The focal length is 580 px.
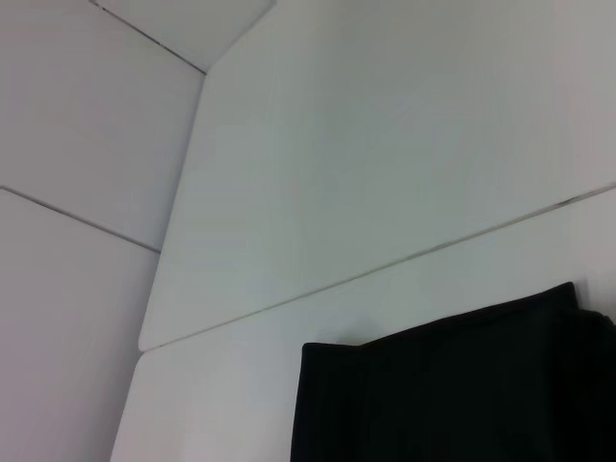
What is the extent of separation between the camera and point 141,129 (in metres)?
1.024

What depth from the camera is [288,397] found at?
56.1cm

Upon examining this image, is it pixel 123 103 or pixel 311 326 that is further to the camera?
pixel 123 103

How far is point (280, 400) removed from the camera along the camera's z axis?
568 millimetres

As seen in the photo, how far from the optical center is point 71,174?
36.34 inches

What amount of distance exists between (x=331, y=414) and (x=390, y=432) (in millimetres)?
65

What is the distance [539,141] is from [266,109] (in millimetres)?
497

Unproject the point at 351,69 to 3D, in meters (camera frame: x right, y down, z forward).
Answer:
(0.047, -0.199, 0.715)

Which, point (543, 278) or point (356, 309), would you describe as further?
point (356, 309)

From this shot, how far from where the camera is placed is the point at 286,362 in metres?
0.586

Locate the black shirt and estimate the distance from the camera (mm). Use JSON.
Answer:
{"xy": [452, 386], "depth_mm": 415}

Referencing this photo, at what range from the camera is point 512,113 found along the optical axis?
18.91 inches

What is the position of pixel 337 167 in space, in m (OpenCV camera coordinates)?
(0.027, -0.072, 0.654)

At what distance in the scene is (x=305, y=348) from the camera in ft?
1.803

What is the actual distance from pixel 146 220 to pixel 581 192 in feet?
2.440

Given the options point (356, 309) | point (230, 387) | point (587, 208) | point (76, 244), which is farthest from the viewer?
point (76, 244)

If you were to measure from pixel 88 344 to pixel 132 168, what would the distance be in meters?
0.300

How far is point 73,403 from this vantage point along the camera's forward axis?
833 millimetres
